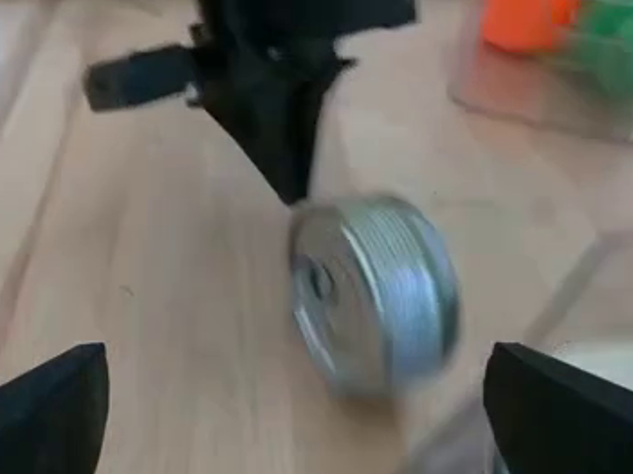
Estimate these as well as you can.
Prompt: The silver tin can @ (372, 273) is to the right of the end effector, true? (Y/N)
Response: Y.

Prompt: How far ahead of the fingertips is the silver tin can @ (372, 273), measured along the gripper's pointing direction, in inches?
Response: About 3.7 inches.

